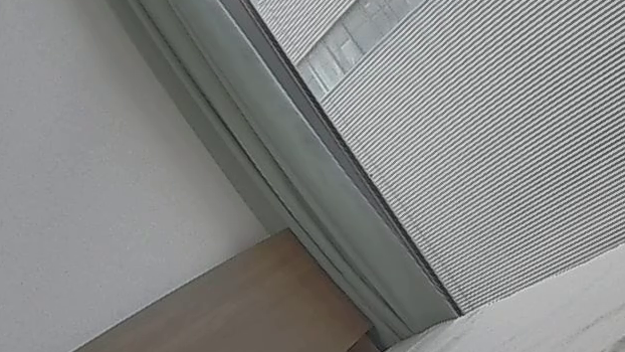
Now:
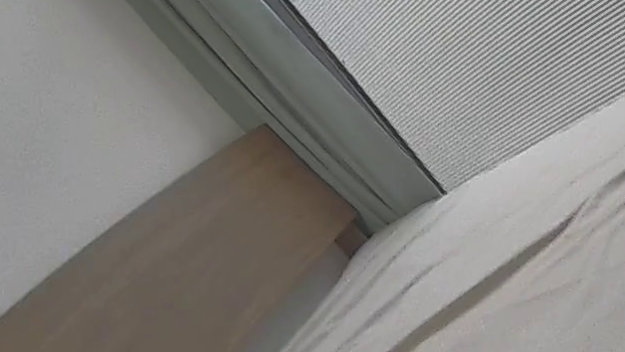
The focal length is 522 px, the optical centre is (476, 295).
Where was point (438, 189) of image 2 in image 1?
[454, 309]
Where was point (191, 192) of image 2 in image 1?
[210, 292]
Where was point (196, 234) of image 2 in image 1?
[210, 335]
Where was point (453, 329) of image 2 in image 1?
out of view
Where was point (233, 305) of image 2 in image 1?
out of view
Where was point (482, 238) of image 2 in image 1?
out of view
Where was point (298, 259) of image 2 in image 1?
out of view
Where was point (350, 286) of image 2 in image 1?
out of view
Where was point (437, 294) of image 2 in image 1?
out of view
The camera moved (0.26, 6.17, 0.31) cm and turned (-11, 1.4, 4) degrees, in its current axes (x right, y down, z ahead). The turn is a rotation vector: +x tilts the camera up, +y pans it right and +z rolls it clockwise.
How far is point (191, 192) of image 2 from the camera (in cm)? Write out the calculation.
Same point in image 1: (210, 292)
Lens distortion: too large to triangulate
Depth ≈ 117.7 cm
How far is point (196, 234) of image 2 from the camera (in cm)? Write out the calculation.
Same point in image 1: (210, 335)
Lens distortion: too large to triangulate
Depth ≈ 115.0 cm
